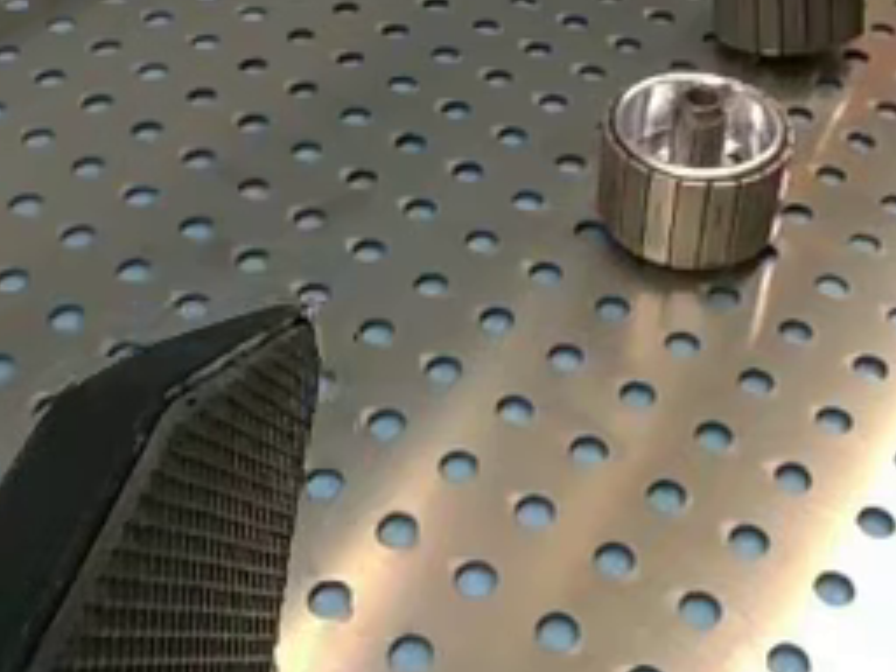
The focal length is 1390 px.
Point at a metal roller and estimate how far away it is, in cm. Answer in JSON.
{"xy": [694, 148], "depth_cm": 26.0}
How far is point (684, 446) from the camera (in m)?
0.23
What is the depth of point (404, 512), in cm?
21.1
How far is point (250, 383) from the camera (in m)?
0.09
